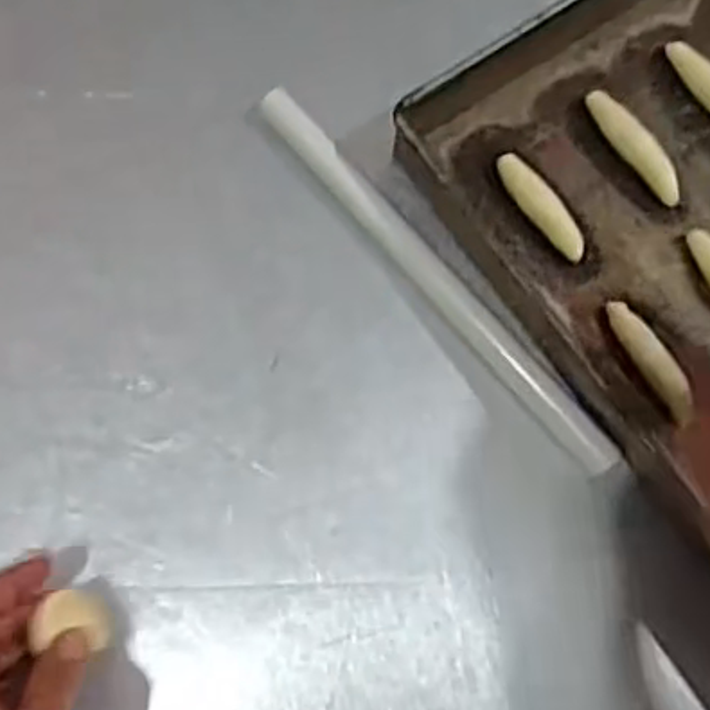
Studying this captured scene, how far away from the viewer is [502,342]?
0.592 metres

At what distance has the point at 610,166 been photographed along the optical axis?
2.061 feet

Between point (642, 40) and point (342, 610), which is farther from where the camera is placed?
point (642, 40)

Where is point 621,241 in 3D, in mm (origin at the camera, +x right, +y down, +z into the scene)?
(153, -66, 617)

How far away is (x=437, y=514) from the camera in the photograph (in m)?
0.570

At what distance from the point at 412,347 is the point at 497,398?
0.054 meters

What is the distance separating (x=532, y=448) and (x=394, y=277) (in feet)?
0.398

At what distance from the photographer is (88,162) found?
0.607m

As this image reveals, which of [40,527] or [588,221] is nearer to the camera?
[40,527]

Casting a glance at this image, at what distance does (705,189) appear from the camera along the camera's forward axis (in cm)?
62.8

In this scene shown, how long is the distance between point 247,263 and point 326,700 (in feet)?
0.783

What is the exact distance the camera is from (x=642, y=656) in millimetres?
557

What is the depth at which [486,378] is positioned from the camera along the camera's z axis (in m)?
0.588

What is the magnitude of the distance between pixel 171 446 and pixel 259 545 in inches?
2.84

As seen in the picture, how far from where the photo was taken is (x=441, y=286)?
1.962ft

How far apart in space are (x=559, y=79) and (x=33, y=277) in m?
0.329

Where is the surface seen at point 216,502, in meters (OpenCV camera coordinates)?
(-0.075, 0.079, 0.562)

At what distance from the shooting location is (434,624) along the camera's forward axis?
556mm

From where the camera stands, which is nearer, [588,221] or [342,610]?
[342,610]

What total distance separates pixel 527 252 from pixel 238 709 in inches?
11.67

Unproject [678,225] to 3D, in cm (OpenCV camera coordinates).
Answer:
(18.5, -7.5, 61.5)
